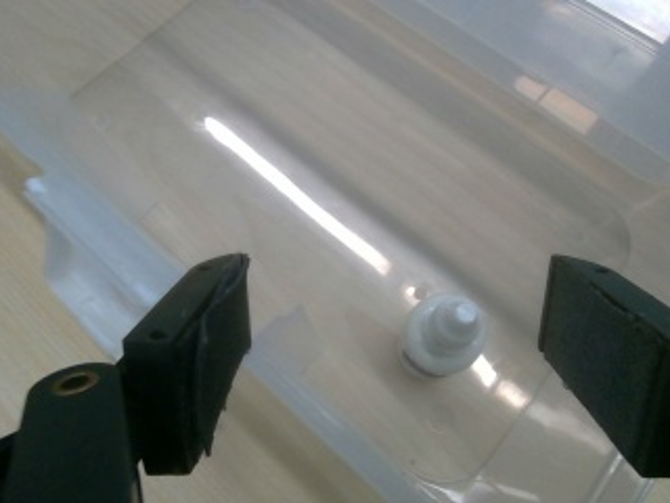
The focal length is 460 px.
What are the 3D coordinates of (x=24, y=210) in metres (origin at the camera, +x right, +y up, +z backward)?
(-0.171, 0.023, -0.257)

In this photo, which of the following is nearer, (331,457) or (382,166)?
(331,457)

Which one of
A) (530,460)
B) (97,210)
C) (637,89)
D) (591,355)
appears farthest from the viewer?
(637,89)

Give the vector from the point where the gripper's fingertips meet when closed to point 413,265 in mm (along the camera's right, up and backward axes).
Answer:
(28, -1, -124)

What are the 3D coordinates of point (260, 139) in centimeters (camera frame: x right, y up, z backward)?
(-4.3, 6.5, -26.5)

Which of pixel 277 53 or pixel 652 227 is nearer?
pixel 652 227

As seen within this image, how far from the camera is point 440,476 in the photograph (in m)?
0.20

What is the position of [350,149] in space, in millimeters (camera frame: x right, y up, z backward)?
(9, 58, -260)

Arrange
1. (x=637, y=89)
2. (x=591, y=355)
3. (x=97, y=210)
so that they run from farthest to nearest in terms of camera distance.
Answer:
1. (x=637, y=89)
2. (x=97, y=210)
3. (x=591, y=355)

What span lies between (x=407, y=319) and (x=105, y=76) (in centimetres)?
23.4

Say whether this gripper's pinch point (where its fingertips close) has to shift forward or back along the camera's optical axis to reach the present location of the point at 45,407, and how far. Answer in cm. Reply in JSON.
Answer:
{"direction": "back", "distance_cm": 5.1}

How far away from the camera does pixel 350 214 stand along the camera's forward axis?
0.25 meters

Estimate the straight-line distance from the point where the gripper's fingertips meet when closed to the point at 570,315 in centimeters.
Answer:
4.1

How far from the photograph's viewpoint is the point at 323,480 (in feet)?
0.67

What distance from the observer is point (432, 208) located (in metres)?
0.25

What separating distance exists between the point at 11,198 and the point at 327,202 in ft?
0.58

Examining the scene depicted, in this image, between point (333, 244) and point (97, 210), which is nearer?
point (97, 210)

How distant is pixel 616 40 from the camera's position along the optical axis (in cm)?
27.7

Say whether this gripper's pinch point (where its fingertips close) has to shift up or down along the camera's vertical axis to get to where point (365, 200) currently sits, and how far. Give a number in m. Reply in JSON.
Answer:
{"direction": "up", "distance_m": 0.035}

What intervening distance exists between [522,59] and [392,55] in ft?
0.26

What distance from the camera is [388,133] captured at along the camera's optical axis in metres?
0.26

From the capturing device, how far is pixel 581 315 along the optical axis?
0.284ft

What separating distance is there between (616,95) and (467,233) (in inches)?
5.18

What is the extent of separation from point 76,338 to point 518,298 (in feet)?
0.73

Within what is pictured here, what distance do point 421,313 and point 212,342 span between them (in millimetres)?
107

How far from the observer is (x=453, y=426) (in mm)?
210

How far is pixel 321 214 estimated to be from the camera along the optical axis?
24.8 cm
